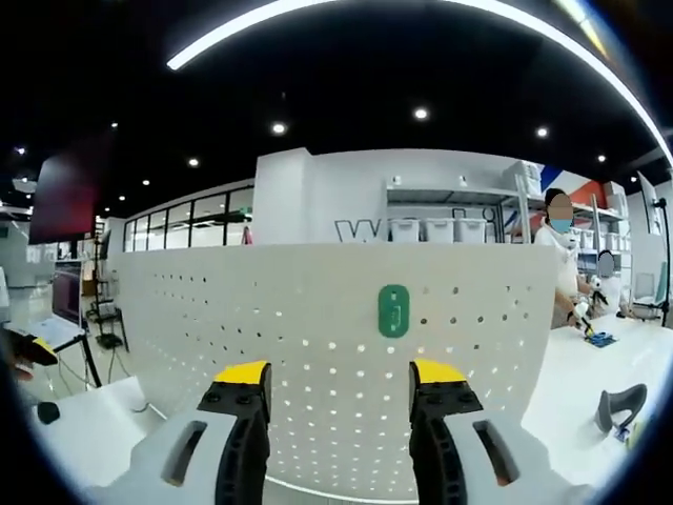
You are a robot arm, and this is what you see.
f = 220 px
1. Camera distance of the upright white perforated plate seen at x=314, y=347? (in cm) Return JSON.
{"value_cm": 19}
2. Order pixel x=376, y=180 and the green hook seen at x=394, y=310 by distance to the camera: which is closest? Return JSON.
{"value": "green hook seen at x=394, y=310"}
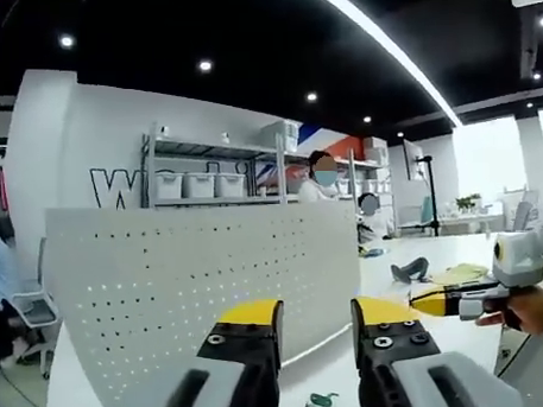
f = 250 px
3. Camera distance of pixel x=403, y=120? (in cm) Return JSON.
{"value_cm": 468}
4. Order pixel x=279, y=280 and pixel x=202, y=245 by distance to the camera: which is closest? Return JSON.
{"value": "pixel x=202, y=245"}
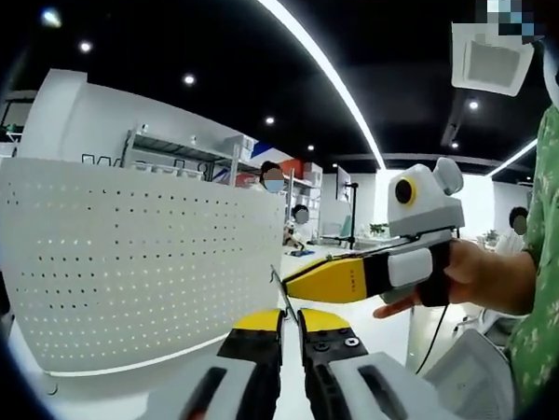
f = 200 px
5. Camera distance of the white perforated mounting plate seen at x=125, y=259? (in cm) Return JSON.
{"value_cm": 24}
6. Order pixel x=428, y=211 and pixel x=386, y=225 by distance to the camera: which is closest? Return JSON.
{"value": "pixel x=428, y=211"}
